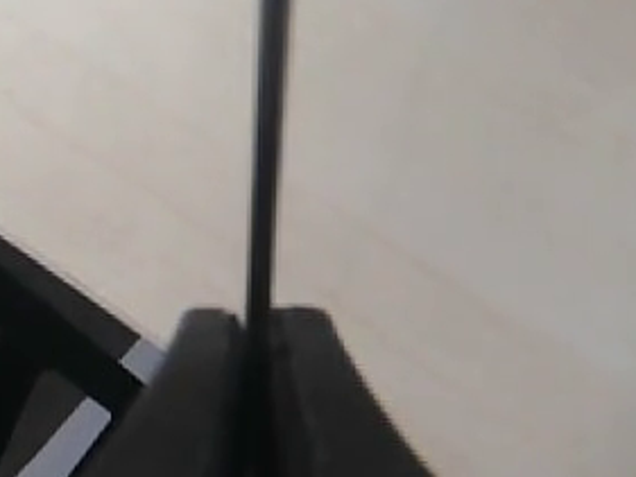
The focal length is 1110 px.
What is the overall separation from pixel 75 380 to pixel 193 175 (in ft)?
0.630

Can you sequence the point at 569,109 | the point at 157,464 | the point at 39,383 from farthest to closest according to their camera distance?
the point at 39,383, the point at 569,109, the point at 157,464

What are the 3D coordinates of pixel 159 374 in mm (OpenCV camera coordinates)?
(-14, 12, 101)

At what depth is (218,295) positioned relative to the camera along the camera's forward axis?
21.1cm

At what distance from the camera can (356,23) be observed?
0.192 meters

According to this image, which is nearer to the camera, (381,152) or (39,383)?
(381,152)

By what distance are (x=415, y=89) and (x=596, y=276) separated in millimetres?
42

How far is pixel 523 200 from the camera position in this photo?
0.186 m

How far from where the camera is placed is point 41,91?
0.723ft

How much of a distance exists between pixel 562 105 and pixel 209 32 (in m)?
0.066

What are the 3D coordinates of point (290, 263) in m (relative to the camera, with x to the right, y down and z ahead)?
(-0.005, 0.004, 0.204)

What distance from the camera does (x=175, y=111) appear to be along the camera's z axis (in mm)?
209

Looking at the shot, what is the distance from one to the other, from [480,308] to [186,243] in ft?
0.187

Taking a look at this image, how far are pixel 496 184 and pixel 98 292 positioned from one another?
0.273ft

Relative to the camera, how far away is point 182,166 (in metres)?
0.210

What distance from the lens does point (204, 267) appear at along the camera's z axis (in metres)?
0.212

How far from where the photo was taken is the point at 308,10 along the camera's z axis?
0.639 ft

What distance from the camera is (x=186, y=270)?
21.3 centimetres

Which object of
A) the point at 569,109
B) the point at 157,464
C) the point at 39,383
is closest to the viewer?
the point at 157,464

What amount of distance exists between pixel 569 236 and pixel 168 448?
0.110 m

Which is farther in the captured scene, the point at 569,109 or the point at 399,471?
the point at 569,109

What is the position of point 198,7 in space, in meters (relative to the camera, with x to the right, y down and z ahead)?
(-0.022, -0.043, 0.204)
